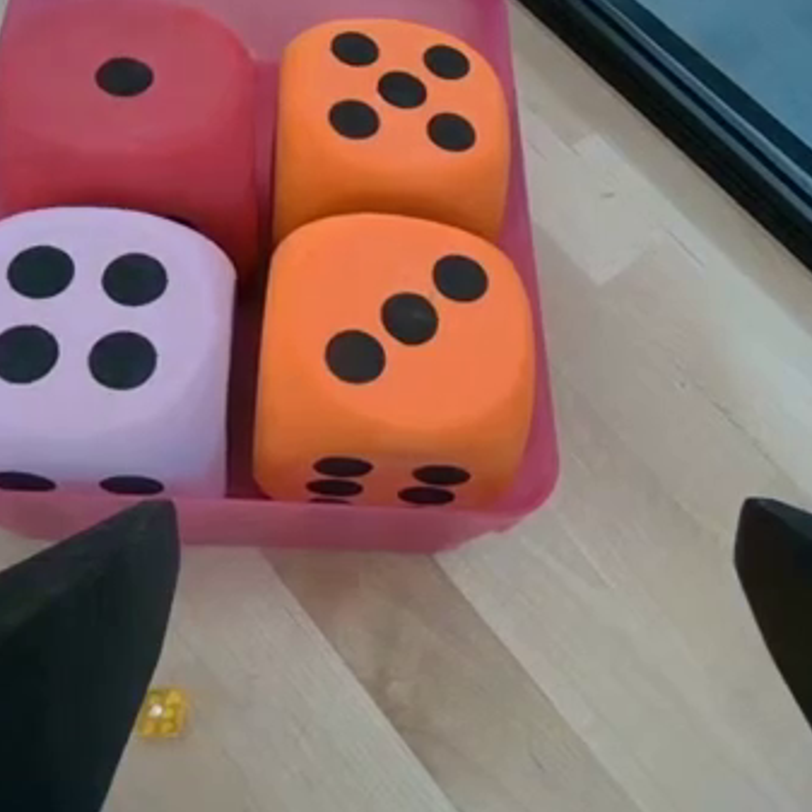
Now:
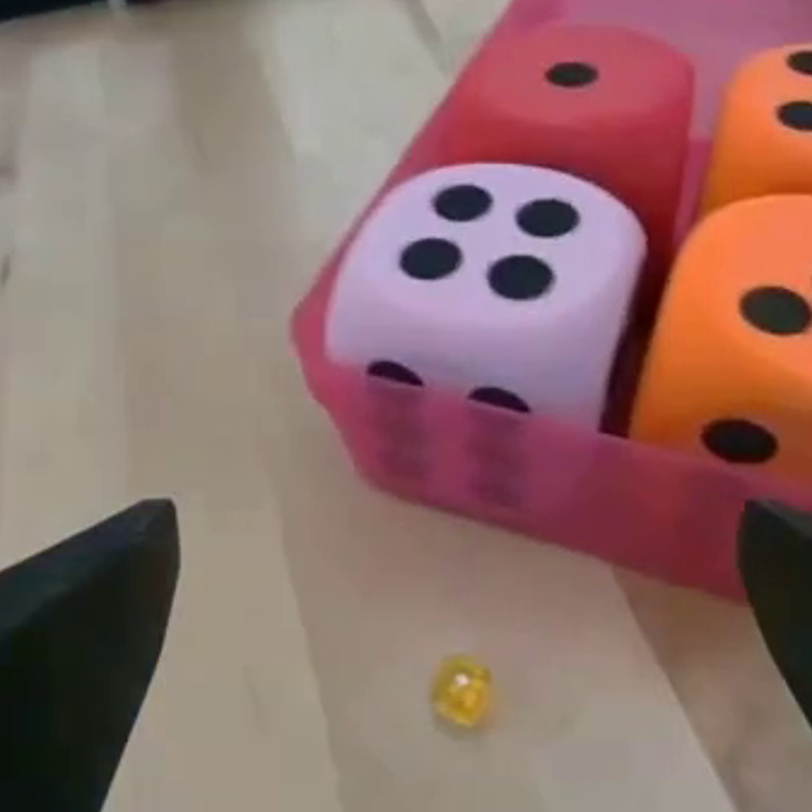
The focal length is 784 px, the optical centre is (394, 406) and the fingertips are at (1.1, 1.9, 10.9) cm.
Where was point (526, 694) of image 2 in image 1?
[212, 687]
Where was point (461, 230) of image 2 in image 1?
[49, 309]
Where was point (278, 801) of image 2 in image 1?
out of view
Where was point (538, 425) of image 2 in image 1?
[174, 497]
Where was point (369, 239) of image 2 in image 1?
out of view
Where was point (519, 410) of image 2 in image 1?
[153, 492]
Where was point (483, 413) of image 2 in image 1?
[121, 502]
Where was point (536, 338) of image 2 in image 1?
[152, 427]
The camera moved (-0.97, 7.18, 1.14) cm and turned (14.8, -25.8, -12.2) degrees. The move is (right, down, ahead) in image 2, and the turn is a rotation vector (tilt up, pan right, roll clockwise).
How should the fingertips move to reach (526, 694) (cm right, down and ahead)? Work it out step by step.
In image 1: (212, 687)
Lens distortion: small
Corrected for the turn = (212, 687) rotated by (-14.8, 25.8, 12.2) degrees = (484, 924)
Disparity in y = 924 - 694 = 230 px
Pixels from centre = 924 - 406 = 518 px
Depth = (focal length * move down - pixels from centre * move ahead) / disparity = (784 * 7.18 - 518 * 1.14) / 230 = (5629.12 - 590.52) / 230 = 5038.6 / 230 = 21.9 cm
Right of the camera = (x - centre x) * depth / focal length = (526 - 394) * 21.9 / 784 = 3.7 cm
Down from the camera = (y - centre y) * depth / focal length = (694 - 406) * 21.9 / 784 = 8.0 cm
Offset = (right, down, depth) - fingertips = (3.7, 8.0, 21.9) - (1.1, 1.9, 10.9) = (2.6, 6.1, 11.0) cm
Is that point where the fingertips would close? no
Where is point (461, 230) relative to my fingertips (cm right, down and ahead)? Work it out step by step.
In image 1: (49, 309)
Lens distortion: small
Corrected for the turn = (49, 309) rotated by (-14.8, 25.8, 12.2) degrees = (427, 485)
Disparity in y = 485 - 230 = 255 px
Pixels from centre = 485 - 406 = 79 px
Depth = (focal length * move down - pixels from centre * move ahead) / disparity = (784 * 7.18 - 79 * 1.14) / 255 = (5629.12 - 90.06) / 255 = 5539.06 / 255 = 21.7 cm
Right of the camera = (x - centre x) * depth / focal length = (461 - 394) * 21.7 / 784 = 1.9 cm
Down from the camera = (y - centre y) * depth / focal length = (230 - 406) * 21.7 / 784 = -4.9 cm
Offset = (right, down, depth) - fingertips = (1.9, -4.9, 21.7) - (1.1, 1.9, 10.9) = (0.8, -6.8, 10.8) cm
Is that point where the fingertips would close? no
